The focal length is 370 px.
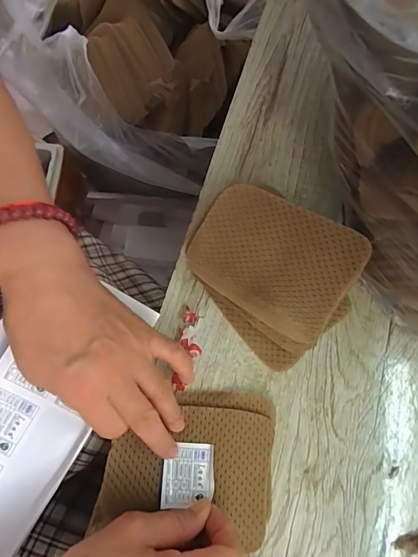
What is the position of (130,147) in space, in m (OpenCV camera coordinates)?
(-0.119, -0.197, 0.563)

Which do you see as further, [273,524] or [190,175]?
[190,175]

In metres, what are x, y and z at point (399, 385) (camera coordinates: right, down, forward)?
(0.157, 0.088, 0.307)

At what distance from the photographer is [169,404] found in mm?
271

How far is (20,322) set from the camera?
0.740 ft

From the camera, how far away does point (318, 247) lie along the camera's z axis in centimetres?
29.0

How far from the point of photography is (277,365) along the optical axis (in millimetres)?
306

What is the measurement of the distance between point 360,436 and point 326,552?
87 mm

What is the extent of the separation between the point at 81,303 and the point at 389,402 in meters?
0.25

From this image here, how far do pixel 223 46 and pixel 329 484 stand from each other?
0.57 m

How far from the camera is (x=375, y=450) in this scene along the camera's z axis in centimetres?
29.4

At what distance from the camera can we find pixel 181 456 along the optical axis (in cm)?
28.6

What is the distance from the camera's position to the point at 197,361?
0.31m

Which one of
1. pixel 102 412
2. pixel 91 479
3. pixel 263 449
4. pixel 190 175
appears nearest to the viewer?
pixel 102 412

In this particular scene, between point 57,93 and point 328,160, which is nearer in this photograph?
point 328,160

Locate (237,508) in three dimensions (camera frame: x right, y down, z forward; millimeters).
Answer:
(21, 171, 277)

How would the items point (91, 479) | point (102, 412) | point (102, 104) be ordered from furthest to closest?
point (102, 104), point (91, 479), point (102, 412)

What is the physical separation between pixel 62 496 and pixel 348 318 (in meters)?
0.29

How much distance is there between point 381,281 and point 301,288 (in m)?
0.06

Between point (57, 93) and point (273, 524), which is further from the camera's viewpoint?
point (57, 93)

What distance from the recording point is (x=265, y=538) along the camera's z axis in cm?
27.8

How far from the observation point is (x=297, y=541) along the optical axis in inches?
10.94

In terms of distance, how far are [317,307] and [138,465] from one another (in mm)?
181
